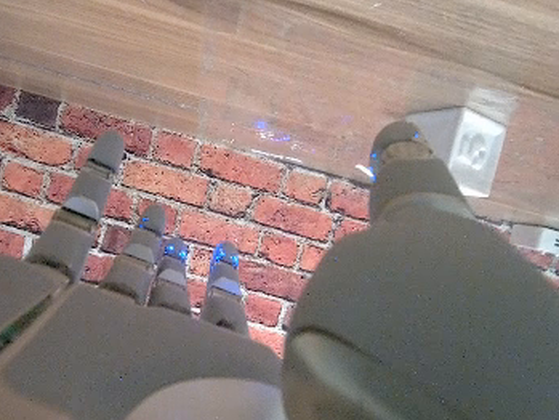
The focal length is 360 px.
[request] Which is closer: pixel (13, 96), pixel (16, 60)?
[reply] Pixel (16, 60)
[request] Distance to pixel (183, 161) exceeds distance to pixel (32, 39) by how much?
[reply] ~16.0 inches
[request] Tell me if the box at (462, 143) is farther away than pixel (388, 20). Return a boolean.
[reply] True
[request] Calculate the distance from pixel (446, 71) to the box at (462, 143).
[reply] ~3.1 inches
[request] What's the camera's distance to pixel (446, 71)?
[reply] ~10.1 inches
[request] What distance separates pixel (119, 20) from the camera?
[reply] ~10.3 inches
